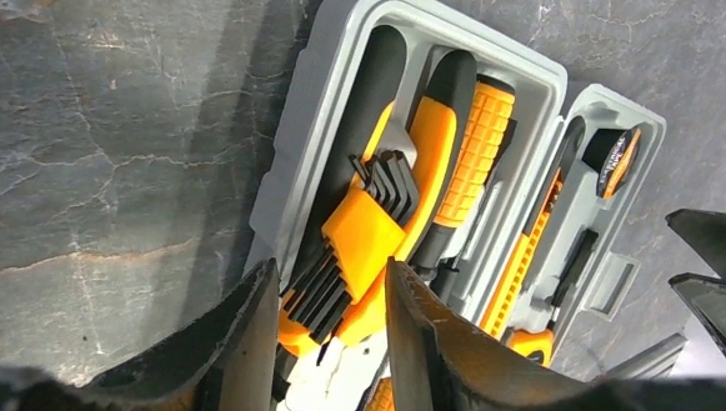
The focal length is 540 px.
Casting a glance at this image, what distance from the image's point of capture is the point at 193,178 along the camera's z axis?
0.151m

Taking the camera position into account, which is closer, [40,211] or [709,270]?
[40,211]

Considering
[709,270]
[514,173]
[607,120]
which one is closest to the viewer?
[514,173]

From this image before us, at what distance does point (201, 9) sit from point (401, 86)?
7.3cm

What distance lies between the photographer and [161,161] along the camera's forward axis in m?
0.142

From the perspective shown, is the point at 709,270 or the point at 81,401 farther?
the point at 709,270

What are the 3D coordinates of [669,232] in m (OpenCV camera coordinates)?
(0.273, 0.025, 0.494)

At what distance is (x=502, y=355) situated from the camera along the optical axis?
3.34 inches

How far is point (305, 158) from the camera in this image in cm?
14.9

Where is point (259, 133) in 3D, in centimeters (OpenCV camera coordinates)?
(-3.1, -2.1, 15.9)

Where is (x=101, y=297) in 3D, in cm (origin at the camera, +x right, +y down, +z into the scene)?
(-7.3, 2.6, 14.8)

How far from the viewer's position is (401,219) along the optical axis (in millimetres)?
176

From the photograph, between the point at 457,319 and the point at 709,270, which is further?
the point at 709,270

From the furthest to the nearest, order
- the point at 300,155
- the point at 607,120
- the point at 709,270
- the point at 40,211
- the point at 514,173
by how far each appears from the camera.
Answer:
the point at 709,270, the point at 607,120, the point at 514,173, the point at 300,155, the point at 40,211

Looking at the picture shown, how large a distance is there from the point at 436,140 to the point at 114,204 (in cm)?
10.0

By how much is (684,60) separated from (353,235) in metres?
0.293

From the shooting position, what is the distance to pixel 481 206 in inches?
8.84

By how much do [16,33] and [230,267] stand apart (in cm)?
9.1

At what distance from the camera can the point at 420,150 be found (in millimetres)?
181

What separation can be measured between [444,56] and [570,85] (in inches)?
3.51

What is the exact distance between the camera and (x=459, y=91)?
0.585 feet

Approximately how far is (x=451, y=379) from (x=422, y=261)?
0.443ft

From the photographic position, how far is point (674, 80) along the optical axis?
1.151ft
